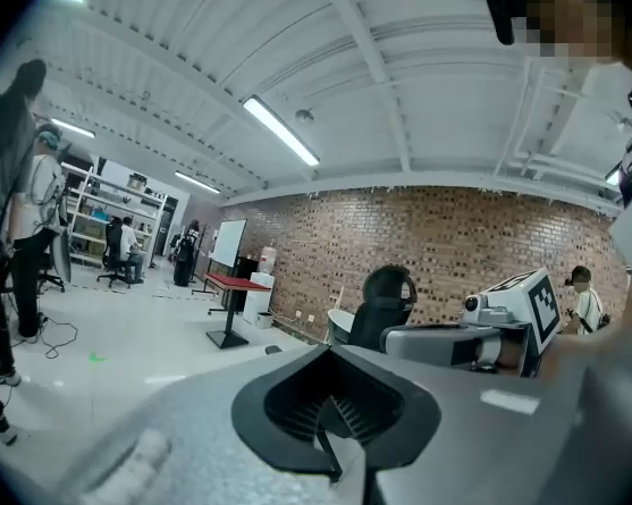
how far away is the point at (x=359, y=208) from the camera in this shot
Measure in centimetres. Along the camera's viewing axis, the point at (x=359, y=208) is 236.1 cm out.
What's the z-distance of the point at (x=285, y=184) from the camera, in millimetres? The distance between the lens and the point at (x=285, y=184) is 3472 mm.
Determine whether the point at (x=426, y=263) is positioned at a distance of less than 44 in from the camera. No
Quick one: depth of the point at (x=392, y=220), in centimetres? The distance from the camera to the point at (x=392, y=220) is 205.4 cm.
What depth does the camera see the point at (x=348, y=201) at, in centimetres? The camera is separated from the point at (x=348, y=201) by 248.6 cm.
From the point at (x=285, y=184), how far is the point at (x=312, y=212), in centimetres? In the real scene, the point at (x=285, y=184) and the point at (x=312, y=212) are separated by 116.3 cm, point to point.
